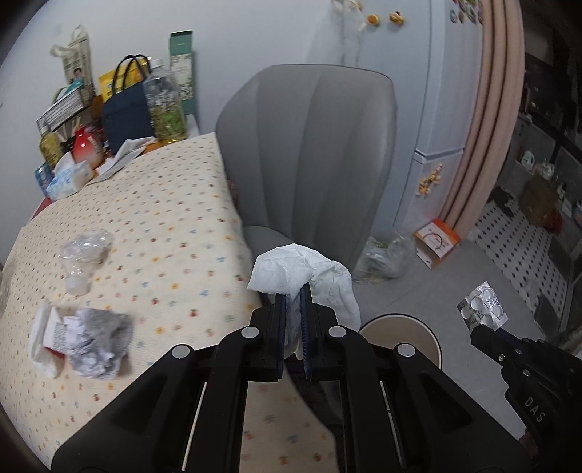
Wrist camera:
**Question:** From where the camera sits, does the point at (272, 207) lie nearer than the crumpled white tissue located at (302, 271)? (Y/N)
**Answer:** N

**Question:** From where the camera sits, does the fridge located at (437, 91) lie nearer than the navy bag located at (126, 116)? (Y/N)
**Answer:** N

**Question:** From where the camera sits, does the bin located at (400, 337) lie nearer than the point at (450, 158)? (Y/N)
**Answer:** Y

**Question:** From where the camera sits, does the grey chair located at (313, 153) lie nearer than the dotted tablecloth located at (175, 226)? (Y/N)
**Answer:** N

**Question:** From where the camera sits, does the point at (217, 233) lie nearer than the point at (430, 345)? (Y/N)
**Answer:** Y

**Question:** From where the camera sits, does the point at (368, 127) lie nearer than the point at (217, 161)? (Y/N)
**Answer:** Y

